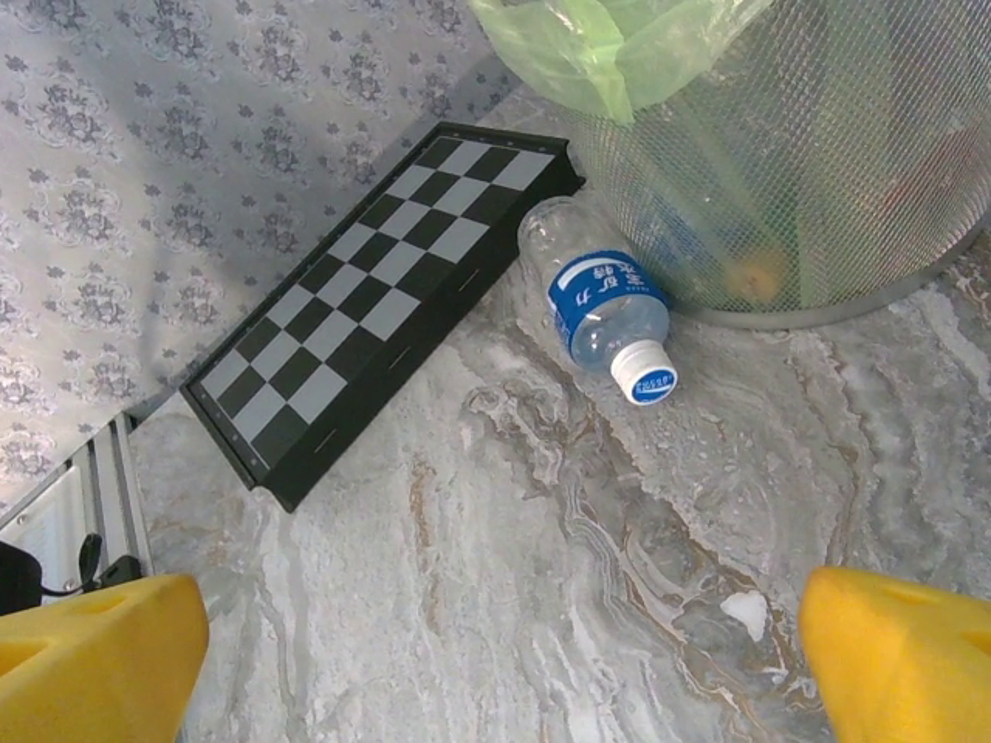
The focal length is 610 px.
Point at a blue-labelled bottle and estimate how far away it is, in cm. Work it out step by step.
Pixel: (607, 305)
Edges: (556, 324), (647, 278)
Apparent size = sqrt((647 - 556)**2 + (324 - 278)**2) = 102 px
True size ~ 5.8 cm
Distance = focal length * true size / apparent size = 610 * 5.8 / 102 = 34.7 cm
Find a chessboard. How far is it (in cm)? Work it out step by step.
Pixel: (307, 370)
Edges: (228, 459), (516, 133)
Apparent size = sqrt((516 - 228)**2 + (459 - 133)**2) = 435 px
True size ~ 35.4 cm
Distance = focal length * true size / apparent size = 610 * 35.4 / 435 = 49.6 cm
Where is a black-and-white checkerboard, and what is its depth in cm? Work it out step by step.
Pixel: (312, 341)
Edges: (221, 434), (500, 144)
Apparent size = sqrt((500 - 221)**2 + (434 - 144)**2) = 402 px
True size ~ 33.2 cm
Distance = focal length * true size / apparent size = 610 * 33.2 / 402 = 50.4 cm
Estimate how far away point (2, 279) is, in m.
0.533
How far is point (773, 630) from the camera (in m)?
0.263
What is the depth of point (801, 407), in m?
0.314
